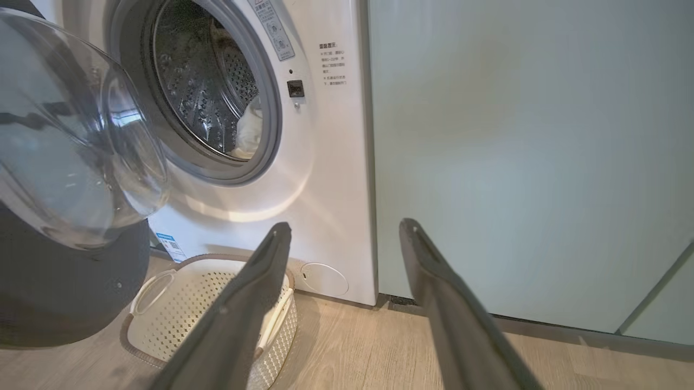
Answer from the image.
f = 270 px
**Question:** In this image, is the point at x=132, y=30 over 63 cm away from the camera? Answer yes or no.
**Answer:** No.

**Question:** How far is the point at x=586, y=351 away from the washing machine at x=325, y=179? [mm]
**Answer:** 614 mm.

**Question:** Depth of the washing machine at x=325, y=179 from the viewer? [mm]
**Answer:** 424 mm.

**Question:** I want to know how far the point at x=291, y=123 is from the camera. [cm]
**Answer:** 40.6 cm.

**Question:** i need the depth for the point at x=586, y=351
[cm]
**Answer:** 49.8 cm.

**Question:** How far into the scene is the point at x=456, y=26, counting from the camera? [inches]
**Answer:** 10.4 in.

